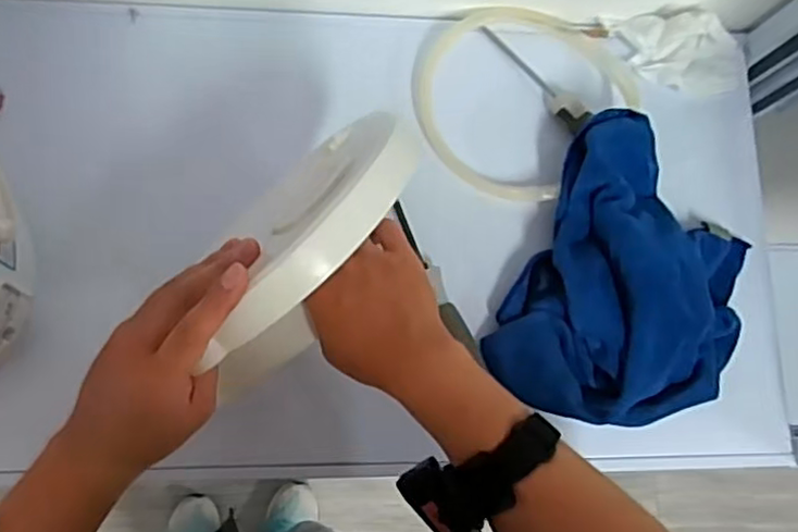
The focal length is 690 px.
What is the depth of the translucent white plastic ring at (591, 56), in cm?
60.7
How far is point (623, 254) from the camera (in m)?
0.538
